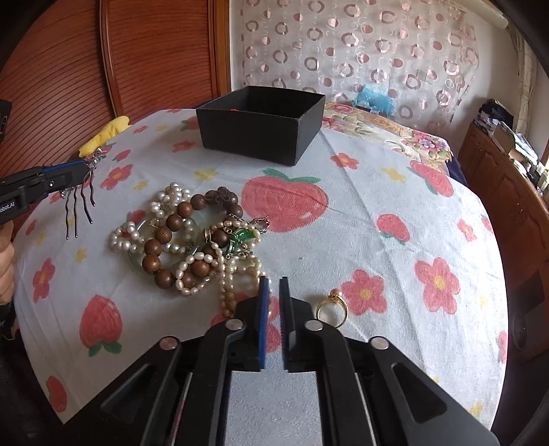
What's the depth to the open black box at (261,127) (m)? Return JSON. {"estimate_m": 0.198}
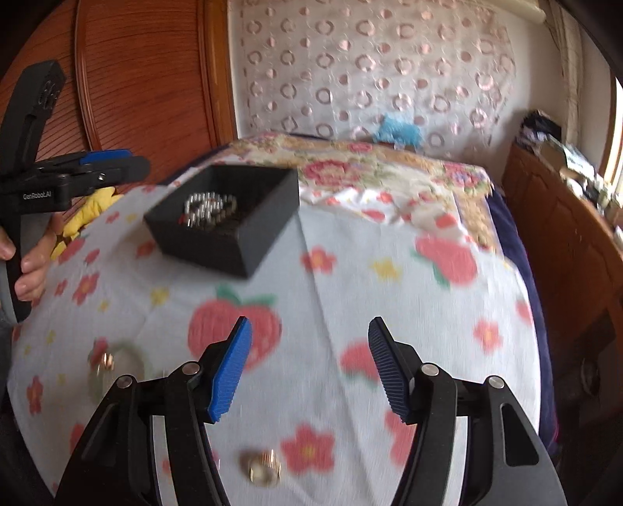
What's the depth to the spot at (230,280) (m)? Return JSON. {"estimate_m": 0.214}
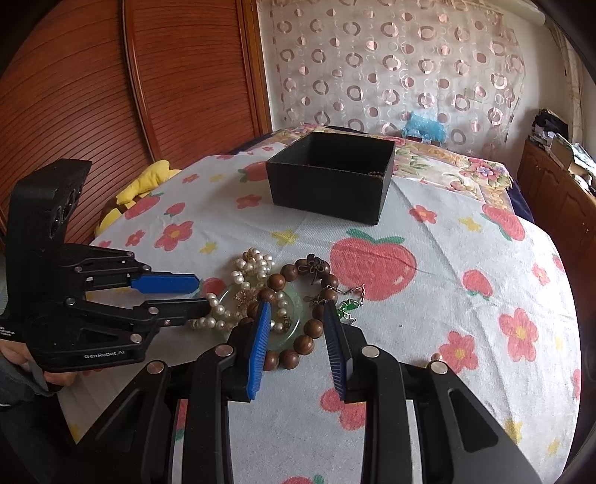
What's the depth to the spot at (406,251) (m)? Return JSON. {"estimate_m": 0.199}
